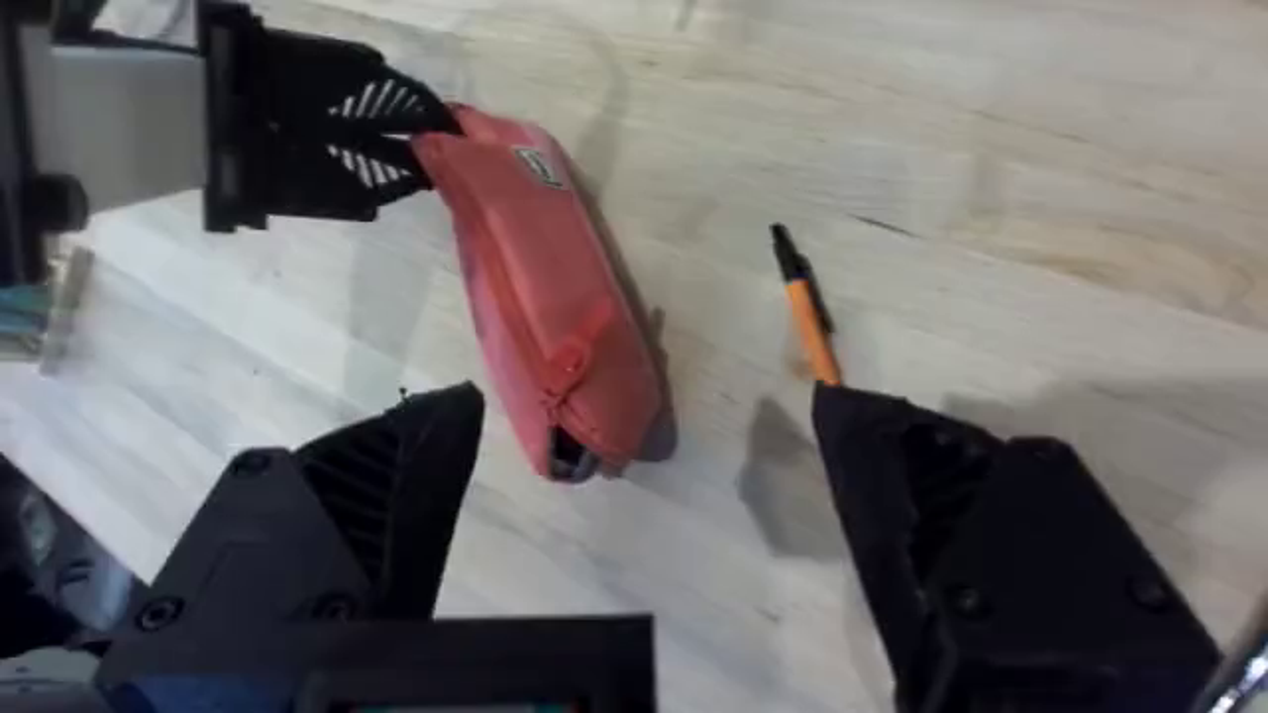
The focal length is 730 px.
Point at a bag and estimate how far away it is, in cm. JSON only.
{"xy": [569, 363], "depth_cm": 34.4}
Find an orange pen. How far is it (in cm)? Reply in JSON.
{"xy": [813, 319], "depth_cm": 37.2}
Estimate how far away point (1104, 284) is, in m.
0.325
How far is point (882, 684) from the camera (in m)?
0.350
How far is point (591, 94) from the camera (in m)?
0.455
